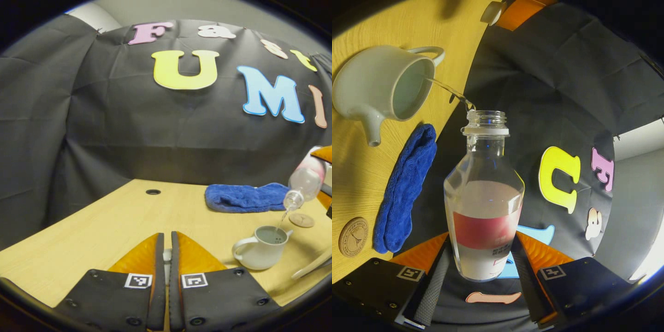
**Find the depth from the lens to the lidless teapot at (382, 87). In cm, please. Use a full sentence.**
The camera's distance to the lidless teapot at (382, 87) comes out to 5.8 centimetres.

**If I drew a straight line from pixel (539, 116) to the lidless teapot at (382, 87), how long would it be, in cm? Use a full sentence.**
Pixel (539, 116) and the lidless teapot at (382, 87) sit about 83.1 centimetres from each other.

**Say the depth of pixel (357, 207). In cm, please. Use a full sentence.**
From the lens, pixel (357, 207) is about 13.8 centimetres away.

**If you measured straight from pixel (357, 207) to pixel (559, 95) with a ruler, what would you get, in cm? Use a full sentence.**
The straight-line distance between pixel (357, 207) and pixel (559, 95) is 116.9 centimetres.

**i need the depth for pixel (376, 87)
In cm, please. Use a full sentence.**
Pixel (376, 87) lies at roughly 5.6 centimetres from the camera.

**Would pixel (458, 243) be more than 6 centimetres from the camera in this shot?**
yes

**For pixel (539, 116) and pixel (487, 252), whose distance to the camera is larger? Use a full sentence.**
Between pixel (539, 116) and pixel (487, 252), the greater distance from the camera belongs to pixel (539, 116).

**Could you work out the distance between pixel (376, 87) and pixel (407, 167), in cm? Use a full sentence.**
The straight-line distance between pixel (376, 87) and pixel (407, 167) is 25.1 centimetres.

